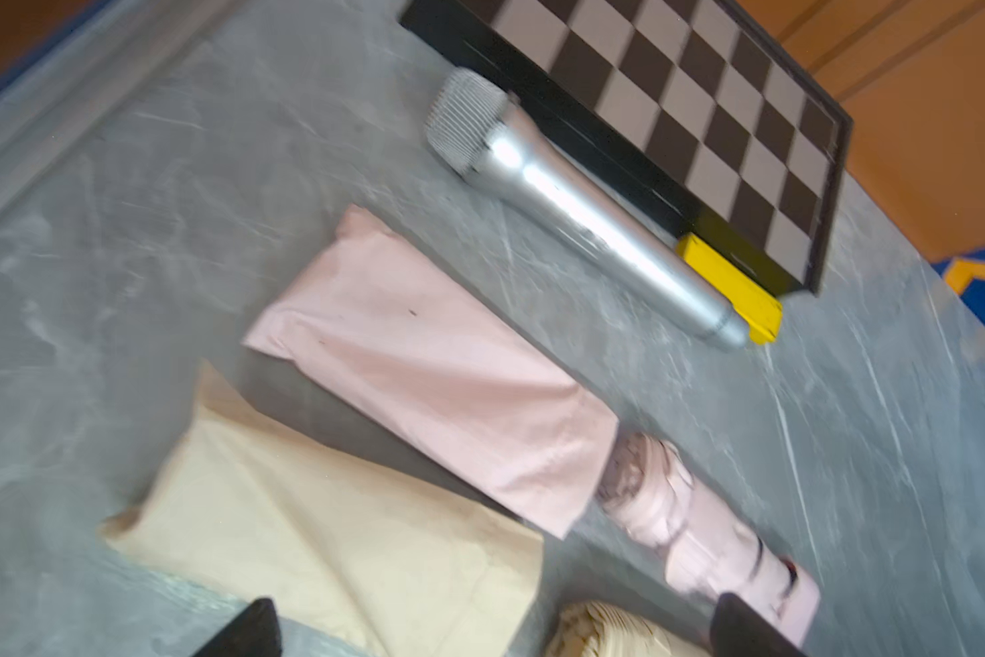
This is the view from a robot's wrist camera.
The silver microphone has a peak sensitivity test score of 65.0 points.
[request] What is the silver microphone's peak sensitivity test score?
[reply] 65.0 points
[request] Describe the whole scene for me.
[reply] A grey, marble-patterned surface holds a silver microphone beside a black and white checkered board, with a small yellow block next to them. Nearby are a pink fabric piece and a cream one, along with a rolled pink item and part of a striped tan item at the bottom. Dark gripper tips show at the bottom edge, and there are orange-brown areas in the upper corners.
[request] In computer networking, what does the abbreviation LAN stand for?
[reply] Local area network
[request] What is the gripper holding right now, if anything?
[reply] Nothing that can be seen
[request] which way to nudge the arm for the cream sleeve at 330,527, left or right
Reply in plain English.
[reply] Left for the cream sleeve at 330,527.
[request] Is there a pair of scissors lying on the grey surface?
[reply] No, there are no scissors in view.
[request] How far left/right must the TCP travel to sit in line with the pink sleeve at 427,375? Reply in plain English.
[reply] It comes to 3.6 cm left.
